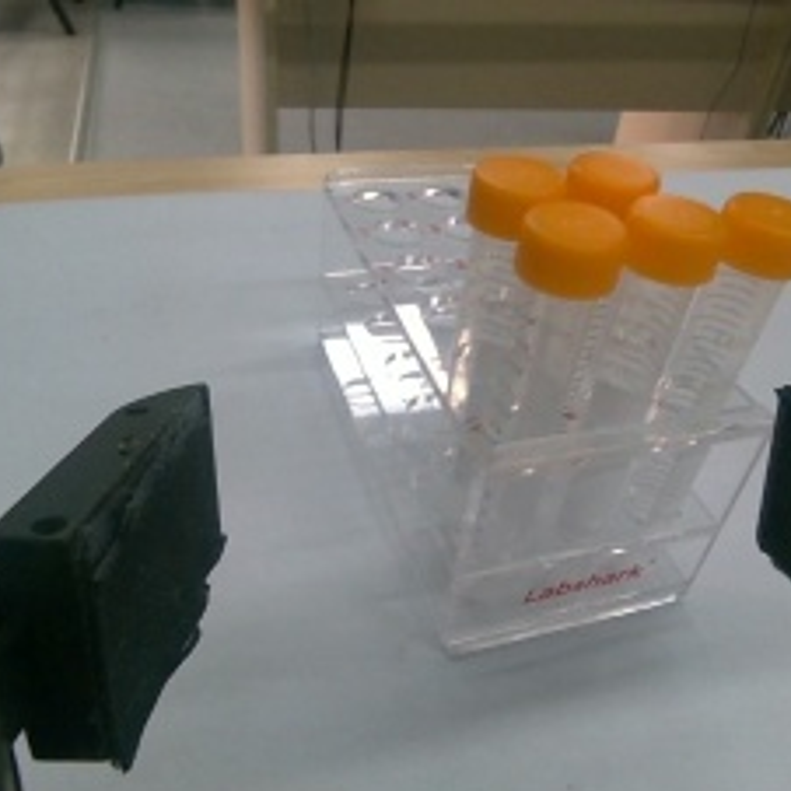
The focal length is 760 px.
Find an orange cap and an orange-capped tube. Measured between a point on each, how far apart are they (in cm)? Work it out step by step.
Orange cap: pixel (775, 232), depth ≈ 15.5 cm
Orange-capped tube: pixel (610, 180), depth ≈ 16.5 cm
Gap across the image ≈ 3.4 cm
Depth gap = 16.5 - 15.5 = 1.0 cm
Distance = √(gap across the image² + depth gap²) = √(3.4² + 1.0²) = 3.5 cm
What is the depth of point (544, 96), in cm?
161.2
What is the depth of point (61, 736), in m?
0.07
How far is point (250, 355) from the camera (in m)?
0.31
